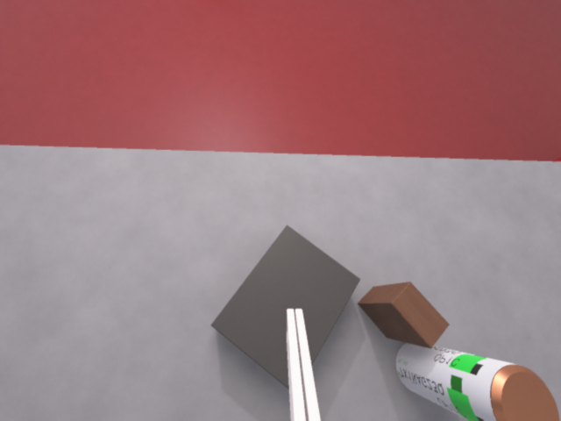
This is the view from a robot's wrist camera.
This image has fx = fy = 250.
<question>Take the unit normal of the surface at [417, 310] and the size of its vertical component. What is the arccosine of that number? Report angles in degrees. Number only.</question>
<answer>0</answer>
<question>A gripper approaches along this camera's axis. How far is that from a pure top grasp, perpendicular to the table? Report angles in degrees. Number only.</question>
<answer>22</answer>
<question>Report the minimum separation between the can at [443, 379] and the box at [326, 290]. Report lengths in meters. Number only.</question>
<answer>0.092</answer>
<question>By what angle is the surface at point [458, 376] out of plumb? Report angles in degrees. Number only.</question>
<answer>0</answer>
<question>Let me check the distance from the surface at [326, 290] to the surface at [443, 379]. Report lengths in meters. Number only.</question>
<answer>0.126</answer>
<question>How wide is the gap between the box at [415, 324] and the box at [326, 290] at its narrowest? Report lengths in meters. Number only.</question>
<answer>0.025</answer>
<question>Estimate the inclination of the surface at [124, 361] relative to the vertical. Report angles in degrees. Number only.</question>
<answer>90</answer>
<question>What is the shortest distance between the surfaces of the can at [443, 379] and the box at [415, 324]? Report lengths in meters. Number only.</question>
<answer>0.017</answer>
